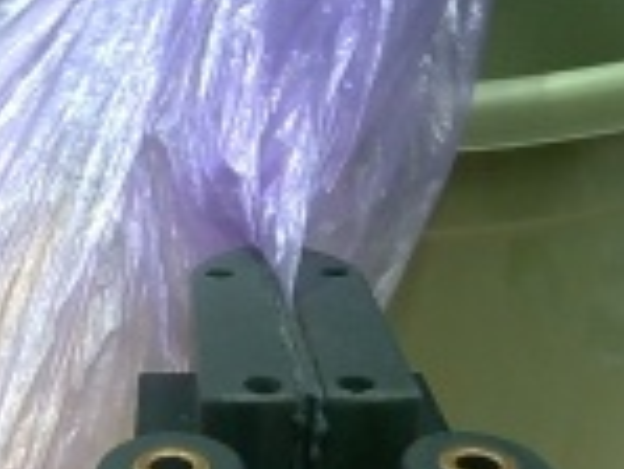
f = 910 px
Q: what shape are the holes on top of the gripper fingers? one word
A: round
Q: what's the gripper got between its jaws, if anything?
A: thin purple plastic
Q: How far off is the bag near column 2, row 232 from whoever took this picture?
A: 14.5 centimetres
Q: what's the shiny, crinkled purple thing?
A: a thin plastic bag
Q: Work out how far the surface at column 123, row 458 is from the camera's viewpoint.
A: 7.3 centimetres
